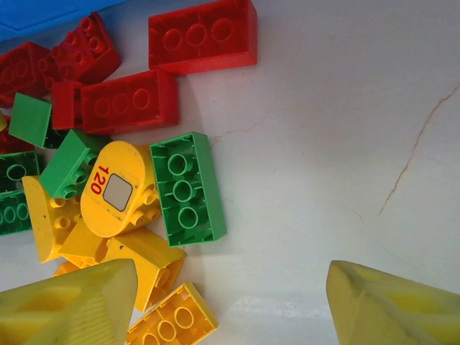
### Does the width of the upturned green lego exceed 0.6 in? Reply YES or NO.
YES.

